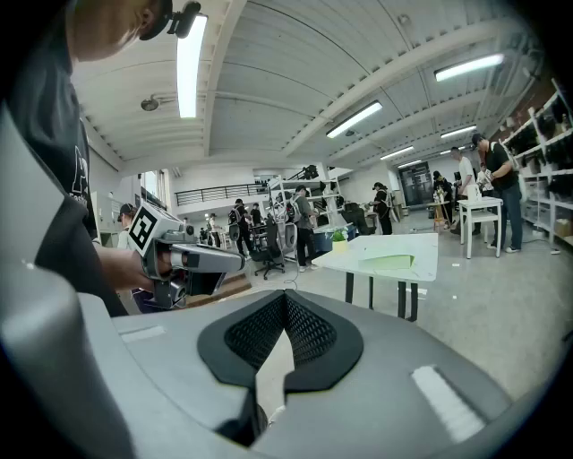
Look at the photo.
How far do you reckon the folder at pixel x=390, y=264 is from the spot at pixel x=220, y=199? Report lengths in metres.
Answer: 8.98
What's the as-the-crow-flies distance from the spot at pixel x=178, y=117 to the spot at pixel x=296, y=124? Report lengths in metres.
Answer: 2.20
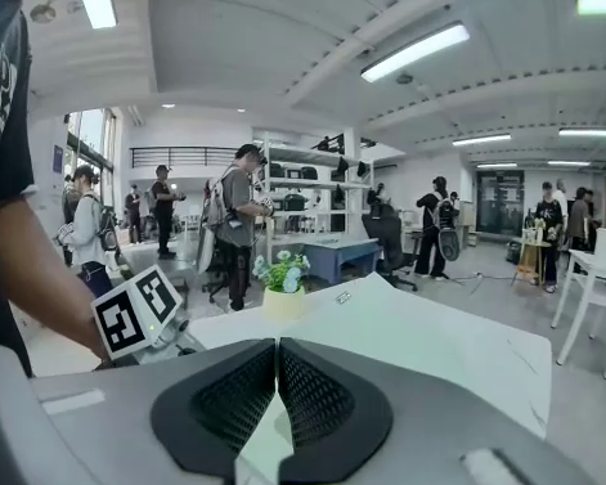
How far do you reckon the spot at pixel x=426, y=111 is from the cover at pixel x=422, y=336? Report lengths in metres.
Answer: 3.85
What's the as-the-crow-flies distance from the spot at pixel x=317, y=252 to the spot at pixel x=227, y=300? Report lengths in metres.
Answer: 1.24
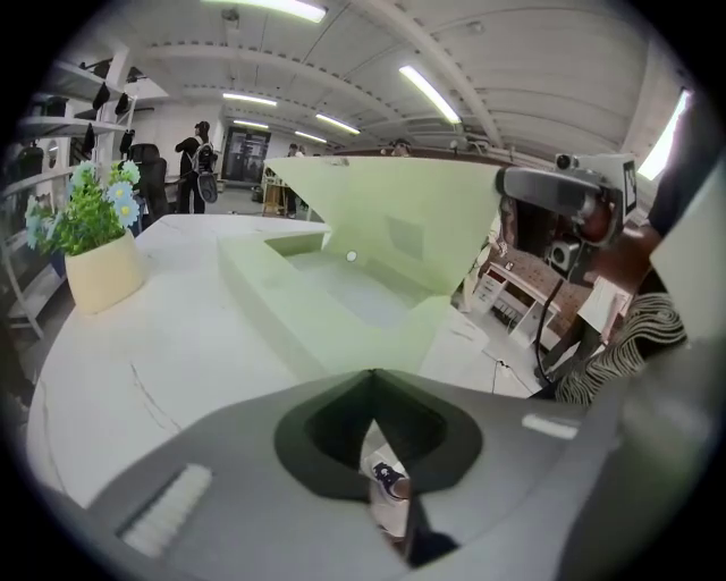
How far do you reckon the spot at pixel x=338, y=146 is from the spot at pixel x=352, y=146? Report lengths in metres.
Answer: 0.45
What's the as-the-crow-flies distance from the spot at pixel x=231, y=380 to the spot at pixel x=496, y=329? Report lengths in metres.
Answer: 2.87
